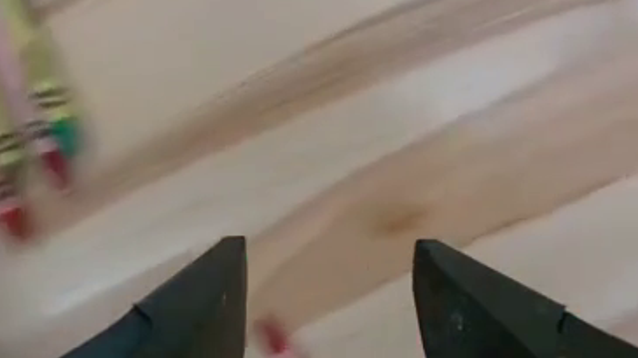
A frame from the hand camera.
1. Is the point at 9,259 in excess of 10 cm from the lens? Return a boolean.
True
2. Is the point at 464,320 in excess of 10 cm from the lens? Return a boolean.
False
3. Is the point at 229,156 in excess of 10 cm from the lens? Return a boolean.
True
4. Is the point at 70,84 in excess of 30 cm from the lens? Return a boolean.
False
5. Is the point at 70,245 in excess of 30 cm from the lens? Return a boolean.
False
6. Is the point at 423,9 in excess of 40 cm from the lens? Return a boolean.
False
